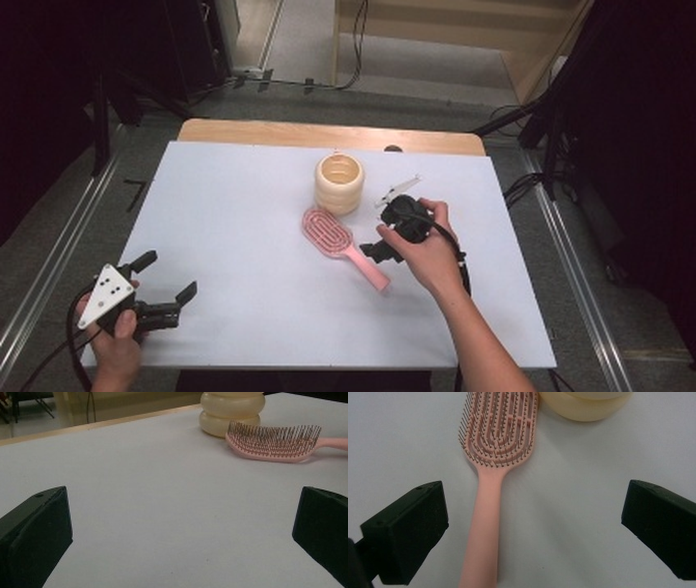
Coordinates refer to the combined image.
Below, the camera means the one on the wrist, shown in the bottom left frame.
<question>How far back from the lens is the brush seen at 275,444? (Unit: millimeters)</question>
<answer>about 326 mm</answer>
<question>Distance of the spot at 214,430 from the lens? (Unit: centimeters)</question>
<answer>about 37.6 cm</answer>
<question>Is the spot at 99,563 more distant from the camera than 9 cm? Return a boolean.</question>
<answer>true</answer>
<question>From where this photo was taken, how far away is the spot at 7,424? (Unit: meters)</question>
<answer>about 2.550 m</answer>
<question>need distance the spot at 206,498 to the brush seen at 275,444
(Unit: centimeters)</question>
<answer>about 15.4 cm</answer>
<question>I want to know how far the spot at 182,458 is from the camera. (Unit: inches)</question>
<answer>about 12.6 in</answer>
